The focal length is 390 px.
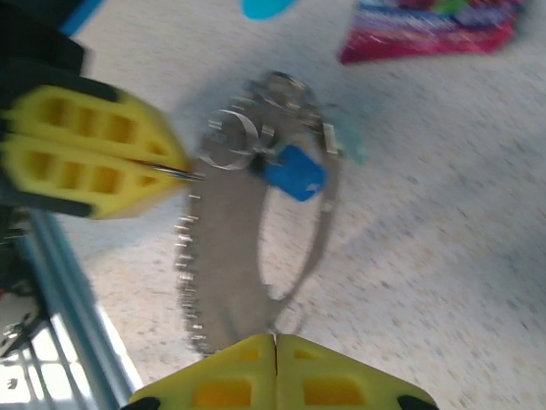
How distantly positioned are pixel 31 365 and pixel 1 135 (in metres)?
0.317

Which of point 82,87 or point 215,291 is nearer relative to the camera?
point 82,87

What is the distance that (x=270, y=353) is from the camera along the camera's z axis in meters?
0.079

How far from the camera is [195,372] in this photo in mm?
71

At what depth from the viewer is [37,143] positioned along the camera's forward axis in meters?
0.135

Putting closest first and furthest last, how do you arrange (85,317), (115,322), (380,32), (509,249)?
1. (509,249)
2. (380,32)
3. (115,322)
4. (85,317)

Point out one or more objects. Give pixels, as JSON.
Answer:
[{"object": "keyring", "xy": [324, 230]}]

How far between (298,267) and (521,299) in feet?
0.452

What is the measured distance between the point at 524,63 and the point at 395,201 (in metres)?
0.126

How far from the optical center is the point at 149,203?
155 mm

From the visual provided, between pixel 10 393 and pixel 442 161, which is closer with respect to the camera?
pixel 442 161

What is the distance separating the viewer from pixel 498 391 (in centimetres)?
20.2

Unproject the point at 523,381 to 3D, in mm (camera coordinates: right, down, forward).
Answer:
(132, 93, 199)

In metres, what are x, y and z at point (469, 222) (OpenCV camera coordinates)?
(0.123, 0.011, 0.238)

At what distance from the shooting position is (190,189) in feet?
0.505

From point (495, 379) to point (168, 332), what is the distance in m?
0.228

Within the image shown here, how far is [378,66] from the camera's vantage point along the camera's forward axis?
309 mm

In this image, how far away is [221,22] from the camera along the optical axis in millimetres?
418
